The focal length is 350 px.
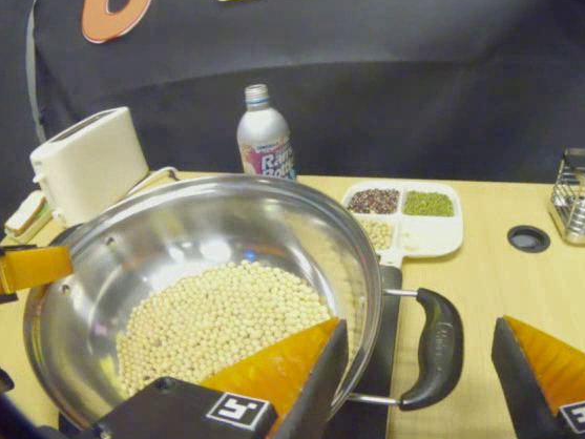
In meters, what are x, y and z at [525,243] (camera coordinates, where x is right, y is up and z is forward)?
(0.263, -0.036, 0.318)

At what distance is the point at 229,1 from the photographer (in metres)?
0.541

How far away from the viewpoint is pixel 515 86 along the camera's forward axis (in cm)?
43.5

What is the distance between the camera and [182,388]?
0.290 feet

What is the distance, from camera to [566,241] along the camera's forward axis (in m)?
0.298

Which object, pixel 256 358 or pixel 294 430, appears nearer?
pixel 294 430

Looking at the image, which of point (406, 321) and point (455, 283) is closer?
point (406, 321)

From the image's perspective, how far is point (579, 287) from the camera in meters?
0.239

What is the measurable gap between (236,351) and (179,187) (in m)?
0.173

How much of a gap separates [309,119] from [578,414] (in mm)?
642

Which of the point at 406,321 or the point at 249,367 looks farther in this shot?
the point at 406,321

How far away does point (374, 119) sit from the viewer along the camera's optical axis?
0.578 m

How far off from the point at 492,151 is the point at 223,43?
1.938 feet

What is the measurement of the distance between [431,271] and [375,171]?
1.198 ft

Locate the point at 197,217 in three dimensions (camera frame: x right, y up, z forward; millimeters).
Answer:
(-91, 0, 310)

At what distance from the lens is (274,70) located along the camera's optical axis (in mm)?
588

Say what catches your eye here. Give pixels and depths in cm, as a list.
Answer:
- pot [199, 239]: 31.1 cm

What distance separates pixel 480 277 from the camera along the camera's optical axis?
294 mm
